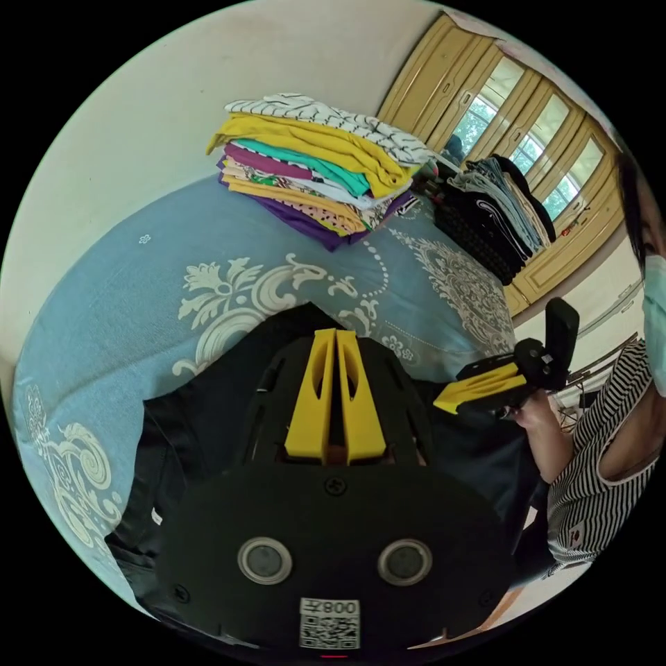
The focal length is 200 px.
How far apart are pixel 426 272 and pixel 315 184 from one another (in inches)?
14.39

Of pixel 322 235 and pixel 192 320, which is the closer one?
pixel 192 320

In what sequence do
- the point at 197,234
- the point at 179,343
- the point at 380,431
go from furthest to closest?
1. the point at 197,234
2. the point at 179,343
3. the point at 380,431

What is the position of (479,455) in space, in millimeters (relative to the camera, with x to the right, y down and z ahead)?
(283, 229, 283)

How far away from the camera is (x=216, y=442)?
18.6cm

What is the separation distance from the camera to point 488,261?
2.266 ft

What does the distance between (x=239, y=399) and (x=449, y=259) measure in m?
0.743

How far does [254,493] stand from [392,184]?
36.5 centimetres

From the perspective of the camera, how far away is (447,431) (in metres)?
0.282

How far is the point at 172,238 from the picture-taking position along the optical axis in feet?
0.938

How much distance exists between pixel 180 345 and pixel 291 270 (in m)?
0.232

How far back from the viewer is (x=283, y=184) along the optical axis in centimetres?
33.8

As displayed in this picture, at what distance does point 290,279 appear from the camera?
34.1 cm

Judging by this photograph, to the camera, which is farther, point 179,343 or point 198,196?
point 198,196

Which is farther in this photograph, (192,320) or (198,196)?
(198,196)

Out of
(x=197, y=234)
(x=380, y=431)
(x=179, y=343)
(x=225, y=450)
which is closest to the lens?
(x=380, y=431)

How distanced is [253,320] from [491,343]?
60.9cm

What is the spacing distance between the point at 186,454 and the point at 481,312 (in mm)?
762

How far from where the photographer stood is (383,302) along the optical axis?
1.288 feet

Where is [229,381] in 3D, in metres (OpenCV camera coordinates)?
(-0.135, 0.053, 0.223)

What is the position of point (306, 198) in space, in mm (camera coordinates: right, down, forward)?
(-63, -300, 350)

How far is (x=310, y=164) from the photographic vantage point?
276mm

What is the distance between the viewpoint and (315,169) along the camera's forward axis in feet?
0.969
